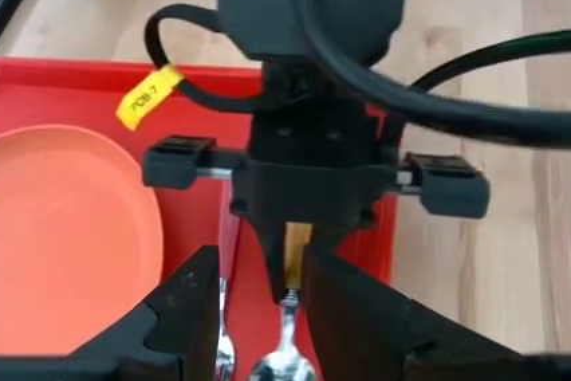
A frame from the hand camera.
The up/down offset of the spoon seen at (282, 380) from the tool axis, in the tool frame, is 14.2 cm down.
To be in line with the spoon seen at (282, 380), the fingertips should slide 2.6 cm right.
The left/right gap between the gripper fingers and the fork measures 0.6 cm left.
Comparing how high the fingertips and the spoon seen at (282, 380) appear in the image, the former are higher.
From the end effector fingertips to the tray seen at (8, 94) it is 43.7 cm.
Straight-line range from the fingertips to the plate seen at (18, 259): 31.7 cm.
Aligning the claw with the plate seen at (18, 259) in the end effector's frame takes 18.4 cm left and 12.5 cm down.
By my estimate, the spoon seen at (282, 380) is 26.2 cm from the camera.
